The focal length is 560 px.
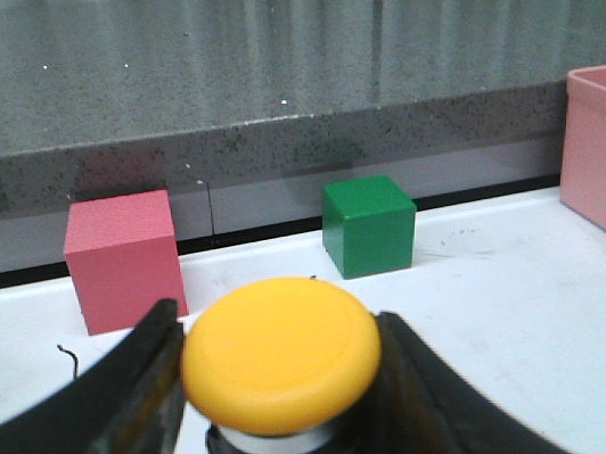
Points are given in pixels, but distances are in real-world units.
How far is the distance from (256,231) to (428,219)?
133mm

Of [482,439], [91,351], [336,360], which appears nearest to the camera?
[482,439]

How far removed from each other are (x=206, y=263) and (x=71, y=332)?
0.099m

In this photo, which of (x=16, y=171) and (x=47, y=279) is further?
(x=47, y=279)

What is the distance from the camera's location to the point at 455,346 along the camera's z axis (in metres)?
0.310

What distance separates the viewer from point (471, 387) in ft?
0.287

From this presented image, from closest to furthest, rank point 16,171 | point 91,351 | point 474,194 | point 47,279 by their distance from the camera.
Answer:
point 91,351 → point 16,171 → point 47,279 → point 474,194

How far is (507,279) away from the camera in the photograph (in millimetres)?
363

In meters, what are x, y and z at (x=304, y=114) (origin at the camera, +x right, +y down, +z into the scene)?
(0.001, -0.076, 0.377)

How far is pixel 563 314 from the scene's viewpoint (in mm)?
331

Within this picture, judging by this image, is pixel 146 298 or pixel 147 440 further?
pixel 146 298

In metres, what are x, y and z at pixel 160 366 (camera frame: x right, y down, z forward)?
(-0.024, 0.024, 0.094)

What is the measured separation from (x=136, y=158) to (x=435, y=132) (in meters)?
0.212

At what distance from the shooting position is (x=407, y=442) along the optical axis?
0.090 meters

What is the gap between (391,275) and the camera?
0.371 meters

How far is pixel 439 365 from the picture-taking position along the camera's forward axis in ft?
0.304

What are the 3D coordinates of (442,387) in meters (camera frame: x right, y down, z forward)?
(0.021, 0.024, 0.086)

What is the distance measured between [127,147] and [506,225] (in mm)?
275

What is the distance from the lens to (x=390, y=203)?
14.08 inches

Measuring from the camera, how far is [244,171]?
14.99 inches

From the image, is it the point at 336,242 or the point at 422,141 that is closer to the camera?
the point at 336,242

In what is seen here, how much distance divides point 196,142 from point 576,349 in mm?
252
